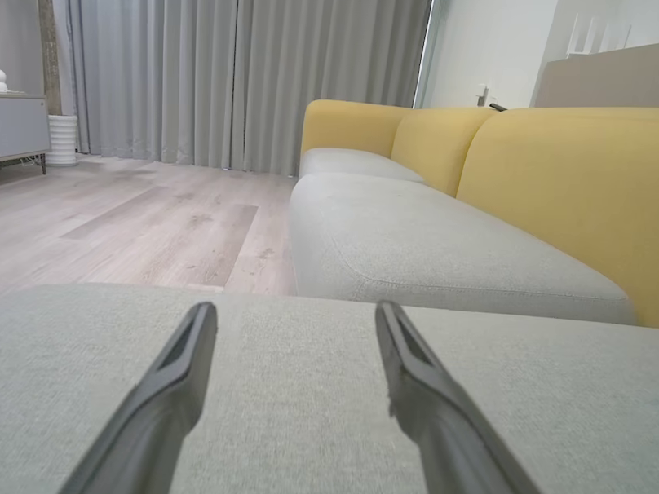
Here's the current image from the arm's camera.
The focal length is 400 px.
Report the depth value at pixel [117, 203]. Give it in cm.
About 205.2 cm from the camera.
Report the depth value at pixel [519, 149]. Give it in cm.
About 130.5 cm from the camera.
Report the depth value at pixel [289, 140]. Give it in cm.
About 363.6 cm from the camera.
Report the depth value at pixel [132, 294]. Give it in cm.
About 40.6 cm from the camera.
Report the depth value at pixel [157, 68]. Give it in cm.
About 335.3 cm from the camera.
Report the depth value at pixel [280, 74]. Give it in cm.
About 347.1 cm from the camera.
